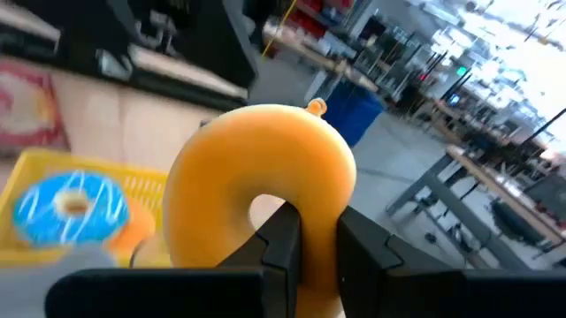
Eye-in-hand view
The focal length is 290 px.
1. what is distance of the blue-iced donut at (72, 206) to the camera
Approx. 24.3 cm.
2. what is distance of the surface at (462, 83) to the camera
Approx. 496.1 cm.
3. what is distance of the surface at (324, 129) to the camera
Approx. 9.2 cm.
4. what is distance of the surface at (469, 203) to the camera
Approx. 271.3 cm.
5. what is distance of the surface at (287, 132) to the camera
Approx. 9.0 cm.
6. what is distance of the surface at (397, 114) to the camera
Approx. 569.7 cm.
